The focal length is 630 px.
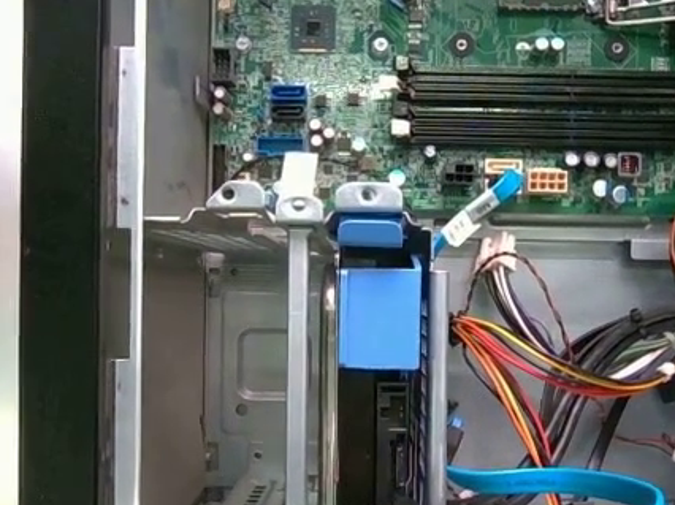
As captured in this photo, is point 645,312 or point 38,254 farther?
point 645,312

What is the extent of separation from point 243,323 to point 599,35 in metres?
0.223

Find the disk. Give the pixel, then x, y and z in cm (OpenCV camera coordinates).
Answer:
(382, 320), at (1.2, 1.8, 16.0)

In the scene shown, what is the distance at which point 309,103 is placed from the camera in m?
0.305

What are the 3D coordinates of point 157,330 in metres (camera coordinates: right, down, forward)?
(-0.068, 0.030, 0.238)

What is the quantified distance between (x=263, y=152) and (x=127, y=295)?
15.8 cm

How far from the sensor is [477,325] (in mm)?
266

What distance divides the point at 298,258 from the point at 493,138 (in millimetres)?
163

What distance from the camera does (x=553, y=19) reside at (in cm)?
30.2

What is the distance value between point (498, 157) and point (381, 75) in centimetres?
6.8

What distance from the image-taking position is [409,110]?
11.66 inches

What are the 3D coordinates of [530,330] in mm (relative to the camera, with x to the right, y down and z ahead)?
(86, 35, 275)

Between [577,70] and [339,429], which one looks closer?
[339,429]

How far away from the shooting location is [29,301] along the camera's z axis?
149 mm

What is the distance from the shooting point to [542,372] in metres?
0.240

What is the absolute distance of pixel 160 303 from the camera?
0.799 ft

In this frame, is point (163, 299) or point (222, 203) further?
point (163, 299)

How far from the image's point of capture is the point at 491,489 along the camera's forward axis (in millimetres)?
201
